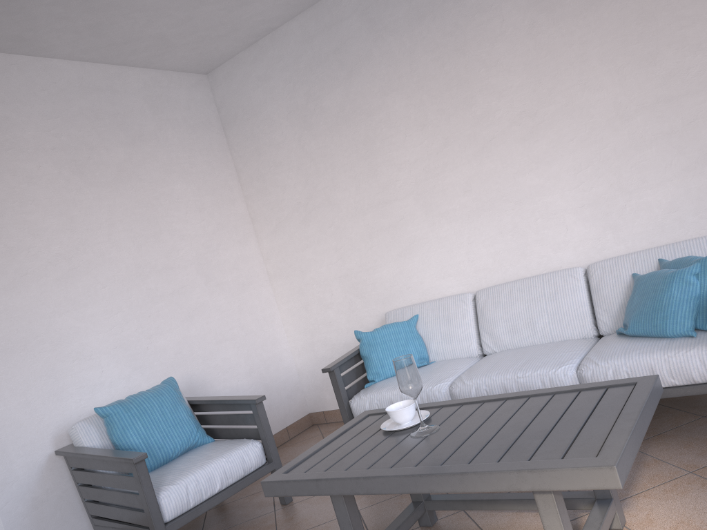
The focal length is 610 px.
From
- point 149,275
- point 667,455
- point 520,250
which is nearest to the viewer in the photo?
point 667,455

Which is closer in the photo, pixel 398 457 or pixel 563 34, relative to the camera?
pixel 398 457

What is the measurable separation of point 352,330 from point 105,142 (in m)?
2.10

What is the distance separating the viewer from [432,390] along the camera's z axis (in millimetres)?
3240

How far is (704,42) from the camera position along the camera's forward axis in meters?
2.98

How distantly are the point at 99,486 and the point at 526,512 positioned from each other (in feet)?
6.91

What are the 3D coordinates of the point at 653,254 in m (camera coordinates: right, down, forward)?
(1.51, -0.05, 3.08)

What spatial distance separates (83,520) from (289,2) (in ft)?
11.0

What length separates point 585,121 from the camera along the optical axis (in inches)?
131

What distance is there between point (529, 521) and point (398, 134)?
98.2 inches

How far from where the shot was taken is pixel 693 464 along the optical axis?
2381 millimetres

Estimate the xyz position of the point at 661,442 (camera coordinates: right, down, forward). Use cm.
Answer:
(134, 77, 266)

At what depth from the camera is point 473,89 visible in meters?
3.66

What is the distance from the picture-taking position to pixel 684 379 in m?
2.53

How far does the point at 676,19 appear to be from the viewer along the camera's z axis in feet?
9.92

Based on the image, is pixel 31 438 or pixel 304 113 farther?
pixel 304 113

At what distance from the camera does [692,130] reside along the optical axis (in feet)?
10.1

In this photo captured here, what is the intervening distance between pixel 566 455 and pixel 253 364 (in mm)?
3140

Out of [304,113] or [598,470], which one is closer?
[598,470]

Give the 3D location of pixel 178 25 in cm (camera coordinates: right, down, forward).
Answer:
(-111, -152, 388)

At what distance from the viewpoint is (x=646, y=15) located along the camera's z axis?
3.09m

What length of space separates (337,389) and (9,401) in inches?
68.2

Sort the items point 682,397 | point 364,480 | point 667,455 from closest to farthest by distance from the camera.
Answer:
1. point 364,480
2. point 667,455
3. point 682,397
